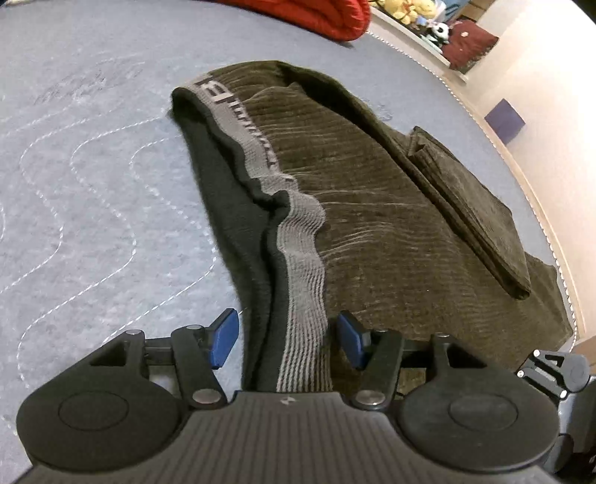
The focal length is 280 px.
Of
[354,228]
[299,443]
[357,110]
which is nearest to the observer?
[299,443]

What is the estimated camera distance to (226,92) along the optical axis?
20.8 centimetres

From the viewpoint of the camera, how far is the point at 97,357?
0.221ft

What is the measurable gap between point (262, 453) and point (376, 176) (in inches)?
9.33

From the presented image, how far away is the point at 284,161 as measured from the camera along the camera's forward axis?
8.28 inches

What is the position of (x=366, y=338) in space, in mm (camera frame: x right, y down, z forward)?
(29, 32, 102)

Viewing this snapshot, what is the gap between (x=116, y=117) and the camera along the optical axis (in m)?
0.20

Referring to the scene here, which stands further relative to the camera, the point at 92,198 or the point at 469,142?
the point at 469,142

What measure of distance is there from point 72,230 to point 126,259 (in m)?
0.04

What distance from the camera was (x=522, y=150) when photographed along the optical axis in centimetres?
120.5

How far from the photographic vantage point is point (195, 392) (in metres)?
0.06

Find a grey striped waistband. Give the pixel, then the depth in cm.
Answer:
(301, 260), 15.2 cm

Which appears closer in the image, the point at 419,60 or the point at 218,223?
the point at 218,223

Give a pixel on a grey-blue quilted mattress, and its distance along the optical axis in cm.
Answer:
(93, 185), 15.9 cm

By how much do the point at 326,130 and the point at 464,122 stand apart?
1.02m

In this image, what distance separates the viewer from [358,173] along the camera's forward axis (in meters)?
0.23

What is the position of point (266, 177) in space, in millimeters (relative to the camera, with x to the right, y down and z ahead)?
(-16, -49, 178)

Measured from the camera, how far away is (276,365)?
115mm

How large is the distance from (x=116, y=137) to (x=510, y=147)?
196.8 cm
